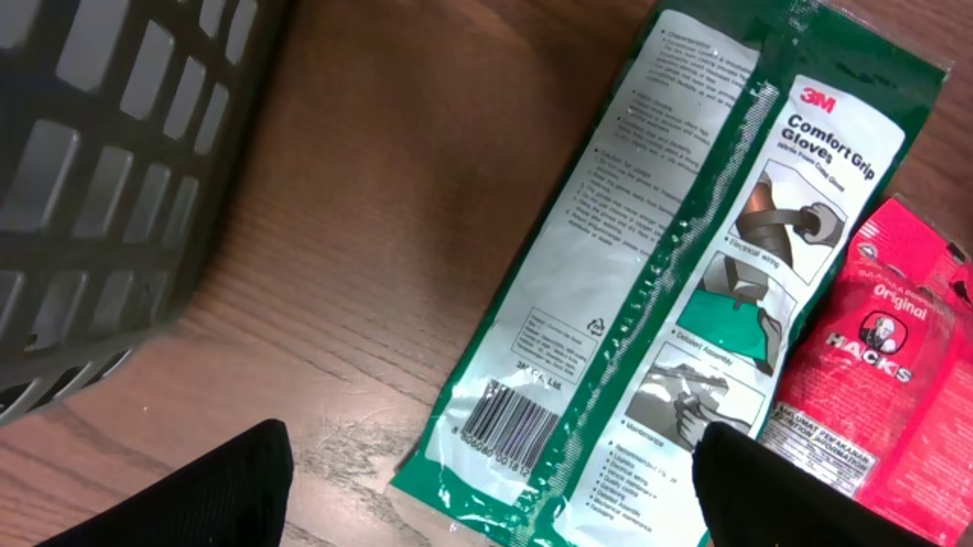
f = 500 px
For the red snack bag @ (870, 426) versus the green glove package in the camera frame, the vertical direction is down.
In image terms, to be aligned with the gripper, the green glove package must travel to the left.
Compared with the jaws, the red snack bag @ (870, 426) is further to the right in the image.
